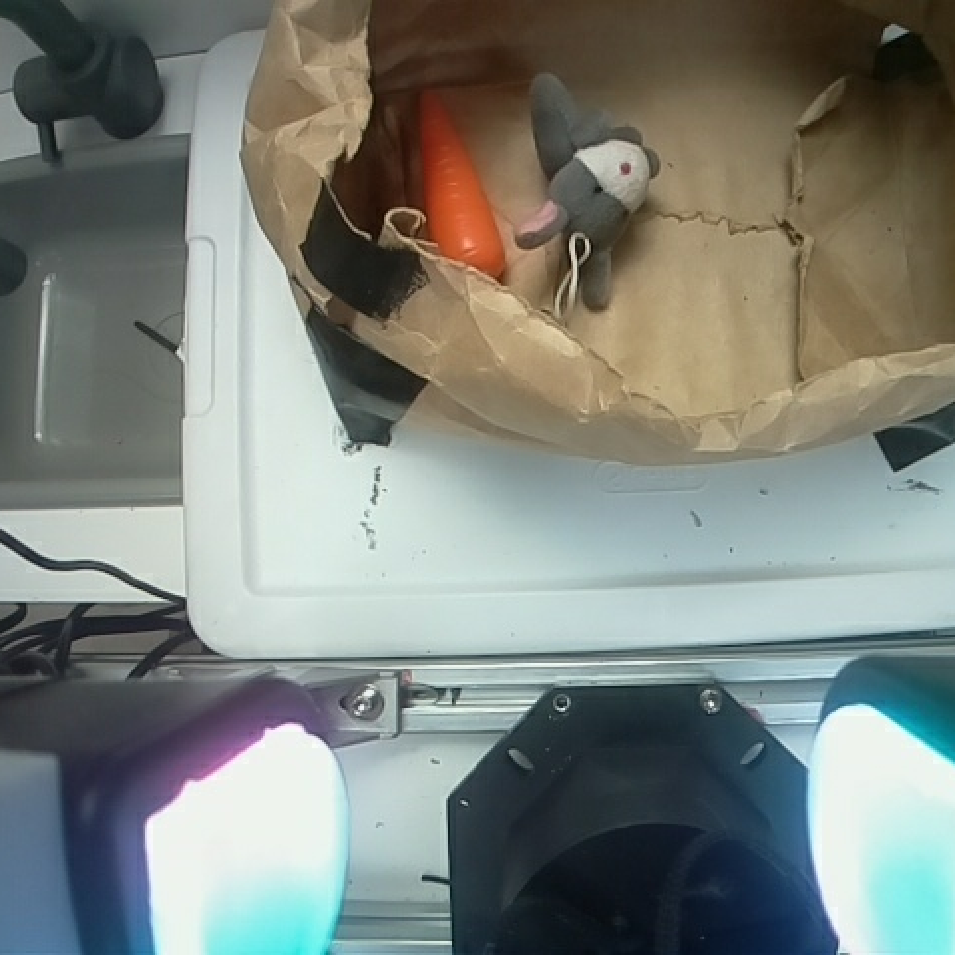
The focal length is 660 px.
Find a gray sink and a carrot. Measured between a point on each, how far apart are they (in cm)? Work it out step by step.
Gray sink: at (68, 339), depth ≈ 36.4 cm
Carrot: at (458, 184), depth ≈ 27.2 cm
Difference in the image plane ≈ 24.6 cm
Depth difference = 36.4 - 27.2 = 9.2 cm
Straight-line distance = sqrt(difference in the image plane^2 + depth difference^2) = sqrt(24.6^2 + 9.2^2) = 26.3 cm
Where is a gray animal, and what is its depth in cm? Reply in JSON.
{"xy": [591, 166], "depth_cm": 24.6}
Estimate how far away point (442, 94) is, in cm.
28.8
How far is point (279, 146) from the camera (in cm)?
17.4
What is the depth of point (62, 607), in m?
0.301
